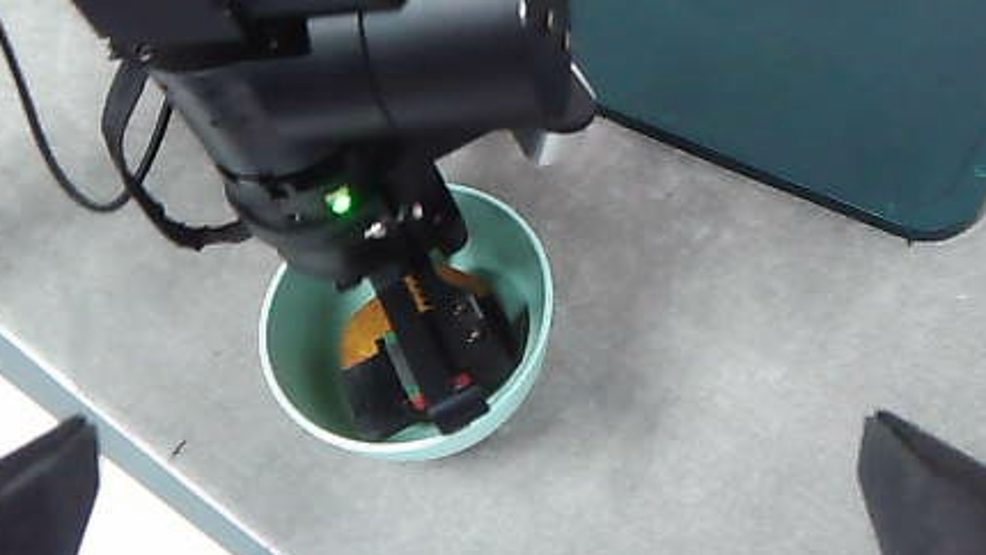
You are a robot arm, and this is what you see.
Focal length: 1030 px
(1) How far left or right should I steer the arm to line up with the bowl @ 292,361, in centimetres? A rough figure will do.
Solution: Maybe 8 cm left.
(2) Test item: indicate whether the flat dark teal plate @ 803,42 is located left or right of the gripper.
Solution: Going by the photo, right.
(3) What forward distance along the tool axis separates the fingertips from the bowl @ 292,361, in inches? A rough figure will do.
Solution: About 10 in along the axis.
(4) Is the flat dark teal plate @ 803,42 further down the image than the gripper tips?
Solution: No.
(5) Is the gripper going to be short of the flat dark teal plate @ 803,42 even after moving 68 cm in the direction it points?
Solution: no
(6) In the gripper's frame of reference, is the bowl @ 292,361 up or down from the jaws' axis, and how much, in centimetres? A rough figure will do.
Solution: Move 14 cm down.
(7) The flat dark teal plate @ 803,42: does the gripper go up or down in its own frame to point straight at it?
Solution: It's down.
